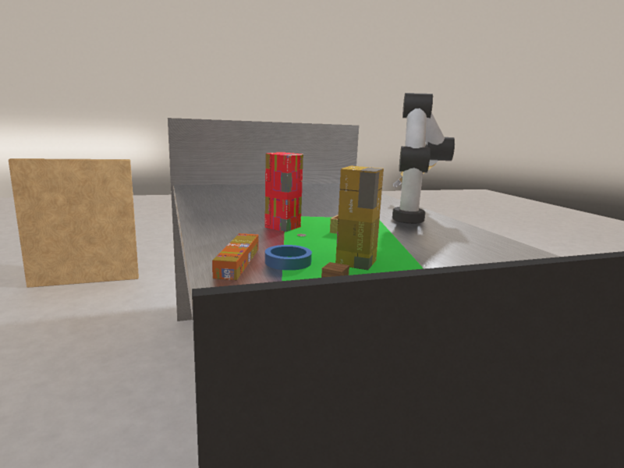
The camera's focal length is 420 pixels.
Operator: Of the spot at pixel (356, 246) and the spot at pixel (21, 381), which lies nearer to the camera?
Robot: The spot at pixel (356, 246).
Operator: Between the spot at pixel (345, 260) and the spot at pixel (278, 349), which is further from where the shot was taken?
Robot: The spot at pixel (345, 260).
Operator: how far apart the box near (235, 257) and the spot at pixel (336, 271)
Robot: About 19.9 cm.
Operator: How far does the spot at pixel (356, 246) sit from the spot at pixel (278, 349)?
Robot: About 42.0 cm.
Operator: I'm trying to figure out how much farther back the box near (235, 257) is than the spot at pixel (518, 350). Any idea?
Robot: About 19.7 cm.
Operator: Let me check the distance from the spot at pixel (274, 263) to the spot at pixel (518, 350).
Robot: About 45.8 cm.
